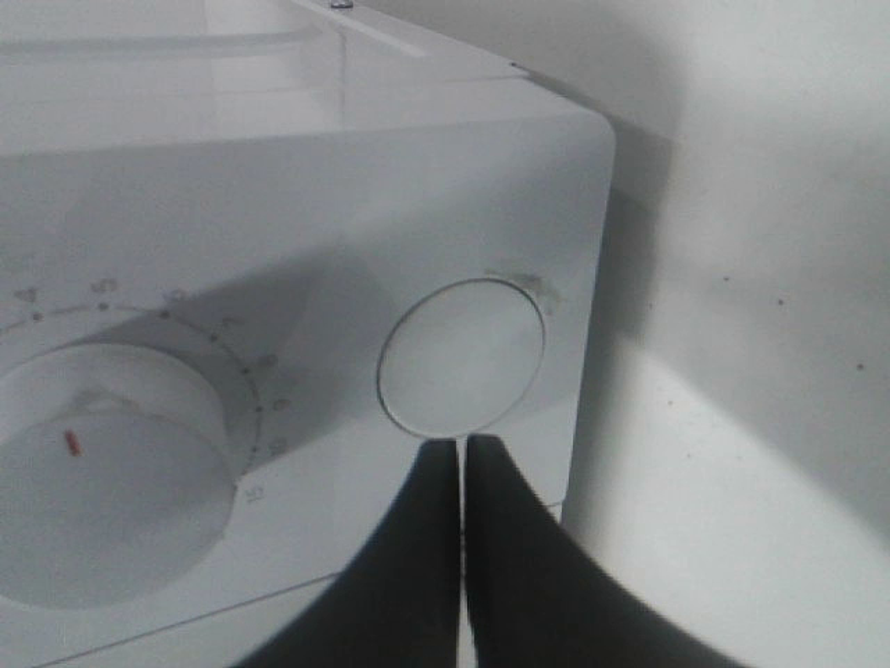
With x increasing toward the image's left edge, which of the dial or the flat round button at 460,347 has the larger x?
The dial

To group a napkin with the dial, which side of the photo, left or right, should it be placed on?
Left

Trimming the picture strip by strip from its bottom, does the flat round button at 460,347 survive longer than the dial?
Yes

